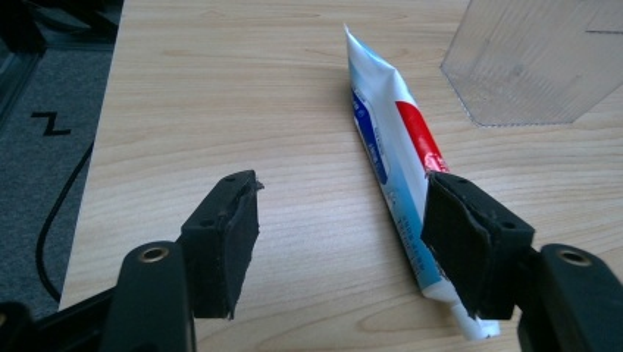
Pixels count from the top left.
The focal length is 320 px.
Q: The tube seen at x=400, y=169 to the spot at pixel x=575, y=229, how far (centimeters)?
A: Best guess: 13.3 centimeters.
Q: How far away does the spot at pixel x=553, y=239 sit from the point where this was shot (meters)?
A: Approximately 0.203 meters.
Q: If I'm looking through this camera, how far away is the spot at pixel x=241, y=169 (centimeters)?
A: 20.2 centimeters, roughly.
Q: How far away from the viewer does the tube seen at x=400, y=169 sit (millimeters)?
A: About 182 millimeters from the camera.
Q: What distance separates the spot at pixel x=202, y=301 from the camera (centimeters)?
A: 7.4 centimeters.
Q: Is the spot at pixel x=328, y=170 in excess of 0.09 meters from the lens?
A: Yes
